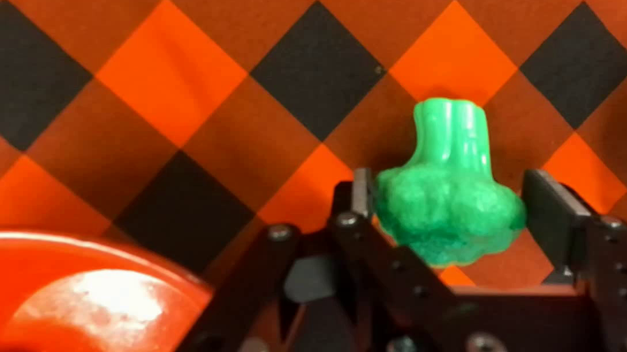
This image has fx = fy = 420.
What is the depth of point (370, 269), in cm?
9.7
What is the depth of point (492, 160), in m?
0.19
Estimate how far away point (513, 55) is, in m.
0.18
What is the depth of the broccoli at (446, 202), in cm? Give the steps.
True size ≈ 5.3 cm
Edges: (415, 129), (472, 263)
Size in the image = sqrt((472 - 415)^2 + (263 - 129)^2) = 146 px
Distance = focal length * true size / size in the image = 420 * 5.3 / 146 = 15.2 cm
